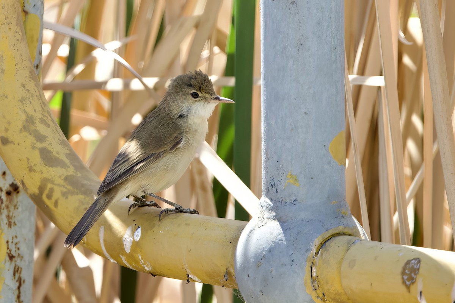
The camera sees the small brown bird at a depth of 0.448 metres.
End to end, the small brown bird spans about 0.120 metres.
